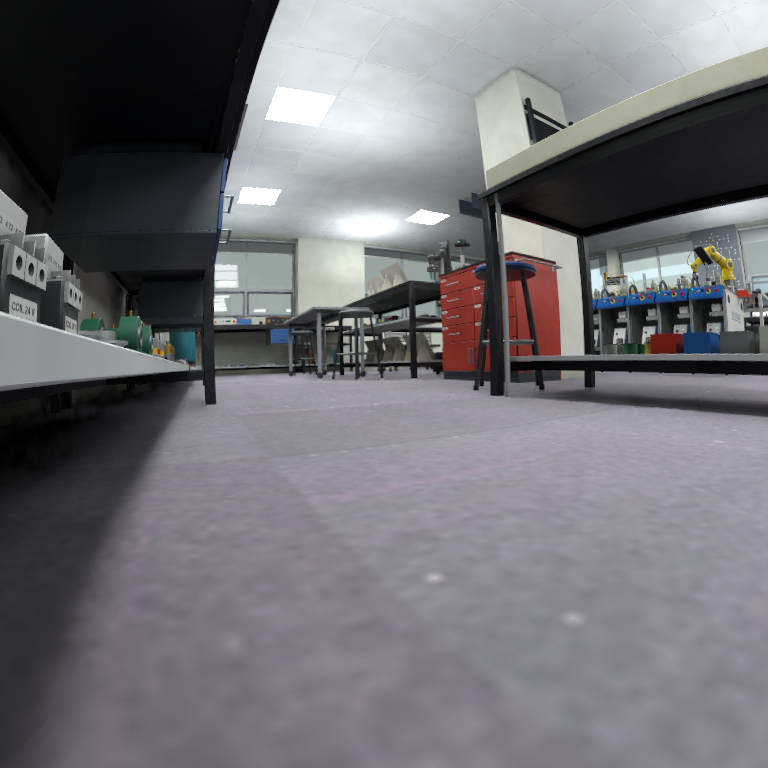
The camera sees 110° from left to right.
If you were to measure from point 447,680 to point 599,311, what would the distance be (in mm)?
4713

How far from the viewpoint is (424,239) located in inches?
323.69

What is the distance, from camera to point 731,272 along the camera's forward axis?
3.215 metres

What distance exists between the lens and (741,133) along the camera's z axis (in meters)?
0.697

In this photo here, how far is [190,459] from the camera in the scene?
1.935 feet

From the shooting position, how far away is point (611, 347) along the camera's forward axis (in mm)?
1504

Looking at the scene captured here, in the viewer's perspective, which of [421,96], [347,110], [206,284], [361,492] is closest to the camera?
[361,492]

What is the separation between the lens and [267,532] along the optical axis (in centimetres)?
32.6

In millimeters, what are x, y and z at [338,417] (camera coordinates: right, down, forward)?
(-125, 92, 1087)

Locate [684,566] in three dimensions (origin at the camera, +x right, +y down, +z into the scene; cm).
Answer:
(21.3, 13.0, 20.6)

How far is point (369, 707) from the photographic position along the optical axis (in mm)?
132

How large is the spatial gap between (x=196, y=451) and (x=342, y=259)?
7.982 meters

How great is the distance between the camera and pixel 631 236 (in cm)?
705.0

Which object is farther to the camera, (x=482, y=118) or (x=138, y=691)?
(x=482, y=118)

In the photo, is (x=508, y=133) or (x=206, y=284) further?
(x=508, y=133)

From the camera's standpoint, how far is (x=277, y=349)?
7.607m

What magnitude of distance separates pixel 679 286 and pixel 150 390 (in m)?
5.119

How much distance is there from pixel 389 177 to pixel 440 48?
2.711 m

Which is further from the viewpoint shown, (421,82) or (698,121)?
(421,82)

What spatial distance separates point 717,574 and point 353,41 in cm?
370.0

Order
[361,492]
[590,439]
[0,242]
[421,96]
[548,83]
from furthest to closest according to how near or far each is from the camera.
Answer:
[421,96], [548,83], [590,439], [361,492], [0,242]

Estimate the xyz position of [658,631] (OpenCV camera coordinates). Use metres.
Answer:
(0.149, 0.134, 0.151)

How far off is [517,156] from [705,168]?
0.755 m
